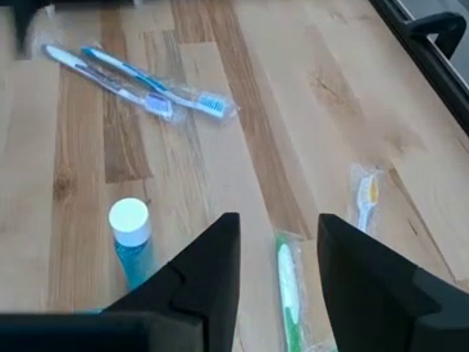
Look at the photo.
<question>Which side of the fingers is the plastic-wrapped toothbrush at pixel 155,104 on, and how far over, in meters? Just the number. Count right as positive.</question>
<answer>-0.095</answer>
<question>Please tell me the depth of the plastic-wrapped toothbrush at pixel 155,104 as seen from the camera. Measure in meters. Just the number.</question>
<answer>0.415</answer>
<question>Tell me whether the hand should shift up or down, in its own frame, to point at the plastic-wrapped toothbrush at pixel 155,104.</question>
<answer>down</answer>
